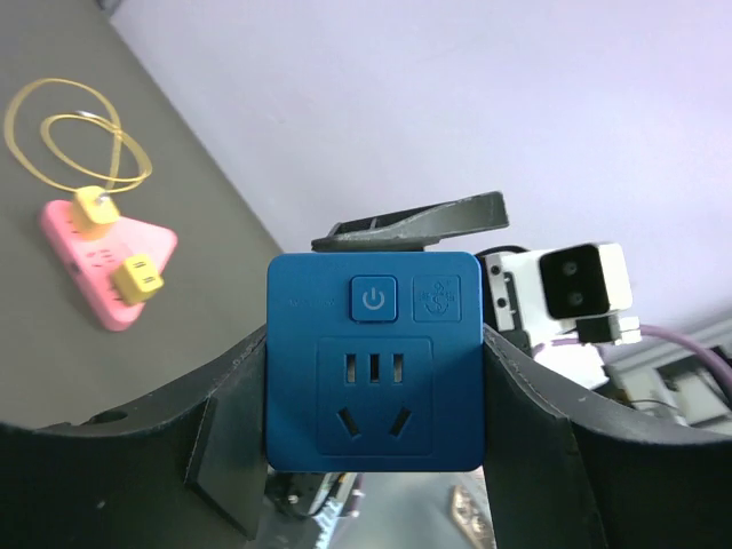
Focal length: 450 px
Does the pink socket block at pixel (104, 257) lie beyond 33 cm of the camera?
Yes
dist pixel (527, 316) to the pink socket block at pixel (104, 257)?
Approx. 44.1 cm
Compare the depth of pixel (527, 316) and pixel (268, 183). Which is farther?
Pixel (268, 183)
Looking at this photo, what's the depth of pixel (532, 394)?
Approx. 8.7 cm
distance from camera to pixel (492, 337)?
Approx. 12.5 cm
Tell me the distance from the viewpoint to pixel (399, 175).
Approx. 75.8 cm
